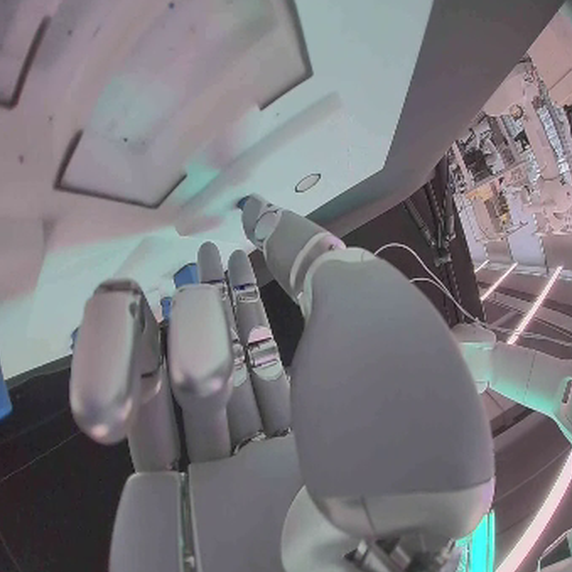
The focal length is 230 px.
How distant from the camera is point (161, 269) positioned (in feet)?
0.564

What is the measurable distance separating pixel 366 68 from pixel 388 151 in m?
0.136

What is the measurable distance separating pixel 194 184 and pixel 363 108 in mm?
104

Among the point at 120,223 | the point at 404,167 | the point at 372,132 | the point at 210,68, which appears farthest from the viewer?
the point at 404,167

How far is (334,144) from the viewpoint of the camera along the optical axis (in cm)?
14.5

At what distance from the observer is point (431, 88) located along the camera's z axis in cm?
12.1

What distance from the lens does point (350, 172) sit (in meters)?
0.212

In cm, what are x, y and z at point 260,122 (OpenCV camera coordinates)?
(-1.2, -5.8, 9.2)

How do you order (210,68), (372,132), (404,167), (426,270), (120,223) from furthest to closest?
(426,270), (404,167), (372,132), (120,223), (210,68)

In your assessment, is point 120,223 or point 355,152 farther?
point 355,152

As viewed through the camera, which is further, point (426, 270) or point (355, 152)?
point (426, 270)

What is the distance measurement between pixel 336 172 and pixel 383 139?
0.161 feet

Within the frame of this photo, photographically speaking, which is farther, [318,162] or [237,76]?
[318,162]

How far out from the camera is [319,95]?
0.313 feet

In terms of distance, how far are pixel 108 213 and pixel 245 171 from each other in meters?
0.072

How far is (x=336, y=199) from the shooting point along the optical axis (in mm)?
281

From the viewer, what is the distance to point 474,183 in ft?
7.557

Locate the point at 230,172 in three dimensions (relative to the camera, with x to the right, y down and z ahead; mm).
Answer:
(-30, -48, 115)

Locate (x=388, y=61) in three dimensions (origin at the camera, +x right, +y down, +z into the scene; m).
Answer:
(0.050, -0.092, 0.088)

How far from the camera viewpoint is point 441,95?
13.4 centimetres

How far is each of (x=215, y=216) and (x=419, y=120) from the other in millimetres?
186

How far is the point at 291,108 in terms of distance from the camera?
3.69 inches

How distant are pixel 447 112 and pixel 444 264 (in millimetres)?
544
